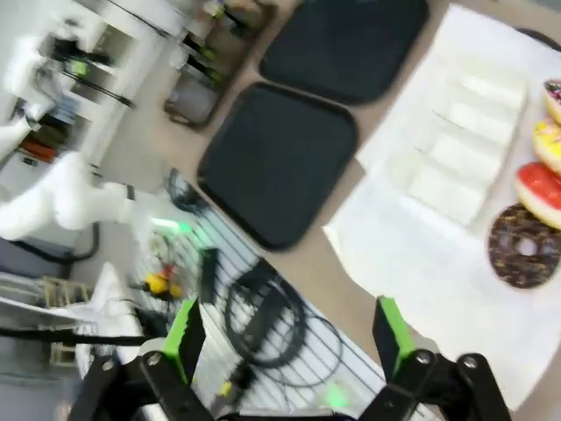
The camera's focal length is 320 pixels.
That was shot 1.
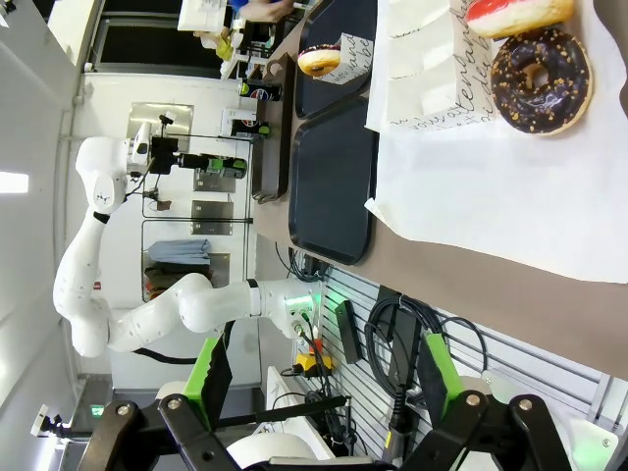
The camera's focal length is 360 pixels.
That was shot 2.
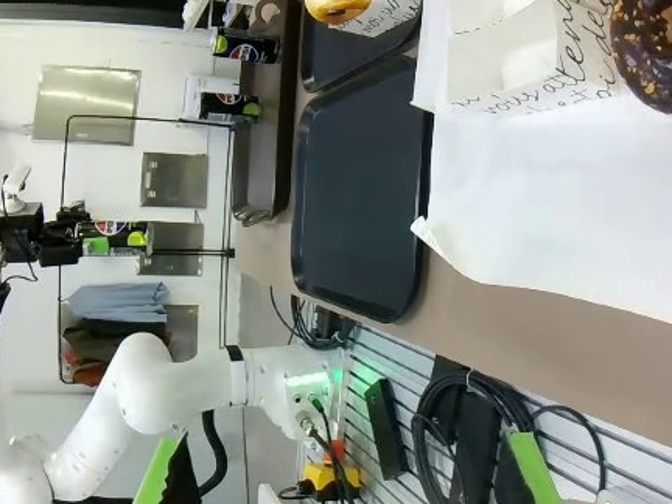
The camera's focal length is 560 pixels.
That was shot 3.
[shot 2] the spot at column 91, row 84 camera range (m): 3.1
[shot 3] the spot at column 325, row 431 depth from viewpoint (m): 1.0
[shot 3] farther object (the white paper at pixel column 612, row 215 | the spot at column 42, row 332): spot at column 42, row 332
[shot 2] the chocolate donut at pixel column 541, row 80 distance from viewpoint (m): 0.2
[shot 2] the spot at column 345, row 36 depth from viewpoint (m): 0.5
